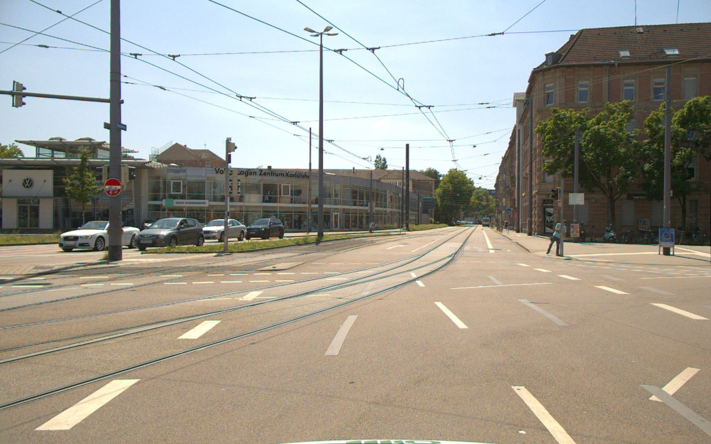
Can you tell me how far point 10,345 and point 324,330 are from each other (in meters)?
3.85

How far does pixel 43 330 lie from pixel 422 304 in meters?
6.04

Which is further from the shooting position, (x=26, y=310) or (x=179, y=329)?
(x=26, y=310)

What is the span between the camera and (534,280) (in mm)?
15480

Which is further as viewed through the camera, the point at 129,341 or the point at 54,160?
the point at 54,160

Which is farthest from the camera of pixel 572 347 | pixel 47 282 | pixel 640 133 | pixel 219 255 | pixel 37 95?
pixel 640 133

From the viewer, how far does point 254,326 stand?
8.50 meters

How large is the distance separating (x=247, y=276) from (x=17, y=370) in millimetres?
10234

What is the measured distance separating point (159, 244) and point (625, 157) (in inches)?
1524

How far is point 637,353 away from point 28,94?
71.4 ft

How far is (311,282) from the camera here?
585 inches

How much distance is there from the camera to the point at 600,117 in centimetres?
4645

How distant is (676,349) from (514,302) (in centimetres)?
391

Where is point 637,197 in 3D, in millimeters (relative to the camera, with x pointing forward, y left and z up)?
(55014, -25407, 1821)

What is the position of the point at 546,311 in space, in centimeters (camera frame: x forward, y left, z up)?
(984, -304, -146)

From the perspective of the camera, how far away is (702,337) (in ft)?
26.0

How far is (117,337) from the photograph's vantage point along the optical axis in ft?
25.4

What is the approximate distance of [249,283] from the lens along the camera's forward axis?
1459 cm

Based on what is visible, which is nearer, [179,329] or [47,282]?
[179,329]

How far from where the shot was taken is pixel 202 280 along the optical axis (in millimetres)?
15161

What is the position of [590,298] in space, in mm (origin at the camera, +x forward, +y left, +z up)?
(11595, -4442, -1475)

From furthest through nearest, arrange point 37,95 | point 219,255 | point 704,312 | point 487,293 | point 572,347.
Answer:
point 219,255 > point 37,95 > point 487,293 > point 704,312 > point 572,347

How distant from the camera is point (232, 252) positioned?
83.8 feet
